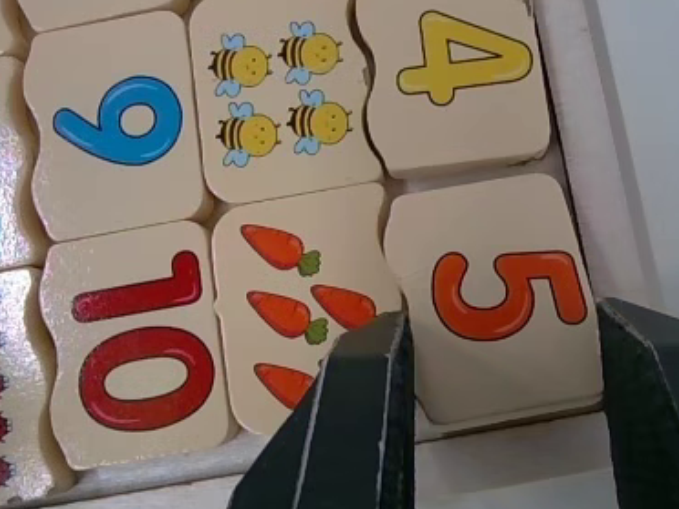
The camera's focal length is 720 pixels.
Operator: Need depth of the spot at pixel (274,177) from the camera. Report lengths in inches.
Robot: Maybe 4.5 in.
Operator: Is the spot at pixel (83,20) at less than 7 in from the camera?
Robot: yes
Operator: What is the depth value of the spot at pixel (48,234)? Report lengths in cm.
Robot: Somewhere near 11.9 cm.
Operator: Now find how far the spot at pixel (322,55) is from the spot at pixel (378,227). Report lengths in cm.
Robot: About 2.9 cm, straight-line.
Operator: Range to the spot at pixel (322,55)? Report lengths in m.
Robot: It's roughly 0.115 m from the lens.
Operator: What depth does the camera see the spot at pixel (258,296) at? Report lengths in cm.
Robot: Somewhere near 11.0 cm.
